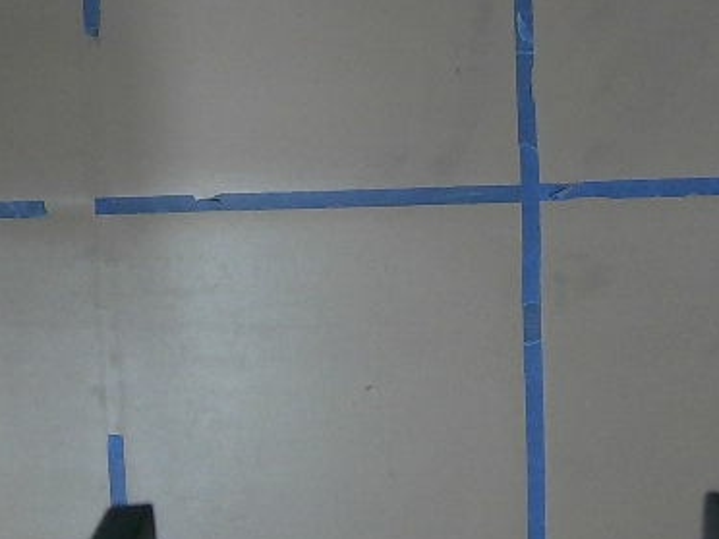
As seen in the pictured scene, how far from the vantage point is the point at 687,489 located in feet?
1.692

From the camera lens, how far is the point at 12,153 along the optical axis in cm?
52.3

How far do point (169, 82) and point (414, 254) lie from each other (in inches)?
6.73

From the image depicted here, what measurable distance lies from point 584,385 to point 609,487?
6.1 centimetres

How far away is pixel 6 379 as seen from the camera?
1.797 ft

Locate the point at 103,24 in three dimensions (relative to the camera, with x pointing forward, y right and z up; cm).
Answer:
(50.4, -14.7, 14.1)

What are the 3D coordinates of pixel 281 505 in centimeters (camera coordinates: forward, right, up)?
(54.2, -4.6, -13.9)

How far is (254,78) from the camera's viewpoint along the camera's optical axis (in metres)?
0.500

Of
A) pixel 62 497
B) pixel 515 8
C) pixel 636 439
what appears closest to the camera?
pixel 515 8

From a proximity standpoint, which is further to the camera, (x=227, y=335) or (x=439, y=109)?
(x=227, y=335)

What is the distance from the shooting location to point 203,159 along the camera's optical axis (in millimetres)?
511

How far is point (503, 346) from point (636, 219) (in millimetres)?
102

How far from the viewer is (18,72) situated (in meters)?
0.514

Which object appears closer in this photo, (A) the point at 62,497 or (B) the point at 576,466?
(B) the point at 576,466

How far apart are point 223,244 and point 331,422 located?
4.76 inches

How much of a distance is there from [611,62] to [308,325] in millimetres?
224

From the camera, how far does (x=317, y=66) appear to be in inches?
19.50

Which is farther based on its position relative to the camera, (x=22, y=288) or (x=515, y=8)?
(x=22, y=288)

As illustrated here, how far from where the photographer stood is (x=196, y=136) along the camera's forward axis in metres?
0.509

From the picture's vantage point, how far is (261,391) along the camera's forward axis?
0.532m

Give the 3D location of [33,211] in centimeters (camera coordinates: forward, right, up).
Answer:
(52.8, -19.2, 3.4)

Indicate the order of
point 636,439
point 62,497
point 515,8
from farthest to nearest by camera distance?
point 62,497 → point 636,439 → point 515,8

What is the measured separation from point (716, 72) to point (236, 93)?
262 millimetres
